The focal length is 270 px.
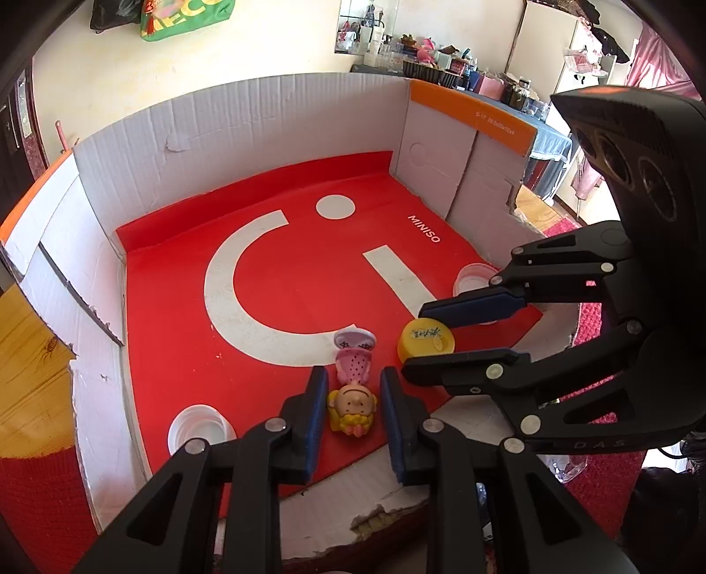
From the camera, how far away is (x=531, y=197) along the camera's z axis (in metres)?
0.291

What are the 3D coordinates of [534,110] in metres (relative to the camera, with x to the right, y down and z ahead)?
(0.958, -1.038, 0.899)

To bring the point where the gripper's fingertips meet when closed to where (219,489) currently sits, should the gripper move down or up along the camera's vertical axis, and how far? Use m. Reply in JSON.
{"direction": "down", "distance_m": 0.024}

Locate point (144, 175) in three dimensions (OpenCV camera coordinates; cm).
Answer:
(-13.5, -8.5, 12.1)

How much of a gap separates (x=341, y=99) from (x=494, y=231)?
14.8 centimetres

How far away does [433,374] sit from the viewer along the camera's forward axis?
0.363 ft

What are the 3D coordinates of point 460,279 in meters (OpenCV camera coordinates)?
(0.064, -0.016, 0.152)

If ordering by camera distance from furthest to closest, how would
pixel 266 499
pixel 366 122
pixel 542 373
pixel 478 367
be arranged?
pixel 366 122 > pixel 478 367 > pixel 542 373 > pixel 266 499

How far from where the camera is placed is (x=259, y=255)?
0.161m

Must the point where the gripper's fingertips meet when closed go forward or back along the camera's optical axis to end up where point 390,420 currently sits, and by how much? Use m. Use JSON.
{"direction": "back", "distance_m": 0.044}

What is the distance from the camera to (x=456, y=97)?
137 millimetres

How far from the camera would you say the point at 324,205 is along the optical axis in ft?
0.640

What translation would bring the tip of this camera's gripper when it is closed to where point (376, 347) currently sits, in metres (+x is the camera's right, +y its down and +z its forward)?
(0.012, -0.014, 0.002)

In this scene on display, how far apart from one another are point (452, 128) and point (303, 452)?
0.211 meters

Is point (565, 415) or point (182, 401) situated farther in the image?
point (182, 401)

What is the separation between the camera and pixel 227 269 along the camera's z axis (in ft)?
0.500

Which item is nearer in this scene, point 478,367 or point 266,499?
point 266,499

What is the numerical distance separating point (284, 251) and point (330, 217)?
1.79 inches

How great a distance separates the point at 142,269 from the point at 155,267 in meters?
0.011

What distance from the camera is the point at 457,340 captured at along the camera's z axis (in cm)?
14.0

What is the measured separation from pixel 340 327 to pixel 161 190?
15.2 centimetres

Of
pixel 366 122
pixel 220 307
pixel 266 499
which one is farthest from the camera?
pixel 366 122

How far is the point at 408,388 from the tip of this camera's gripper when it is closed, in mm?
28

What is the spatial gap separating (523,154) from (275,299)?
0.171m

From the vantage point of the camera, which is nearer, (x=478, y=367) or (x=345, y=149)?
(x=478, y=367)

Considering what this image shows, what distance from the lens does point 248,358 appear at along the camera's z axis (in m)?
0.123

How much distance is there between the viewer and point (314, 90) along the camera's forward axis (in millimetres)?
144
